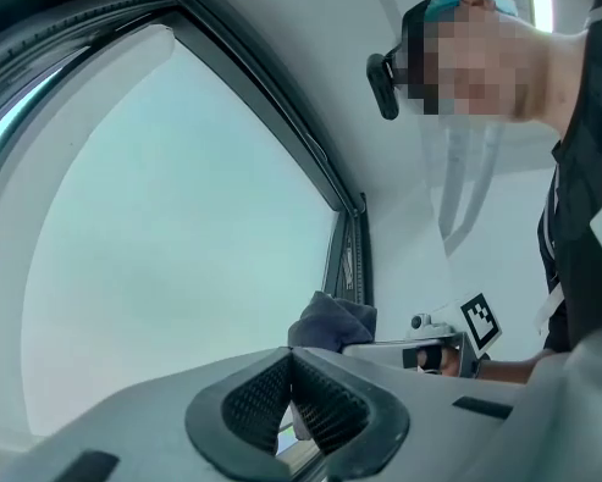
the spot at pixel (139, 142) z distance from camera: 21 cm
the spot at pixel (236, 231) ↔ the spot at pixel (139, 142) distance: 23 cm
the spot at pixel (231, 99) z-depth: 34 cm
farther one between the spot at pixel (187, 271) and the spot at pixel (233, 305): the spot at pixel (233, 305)
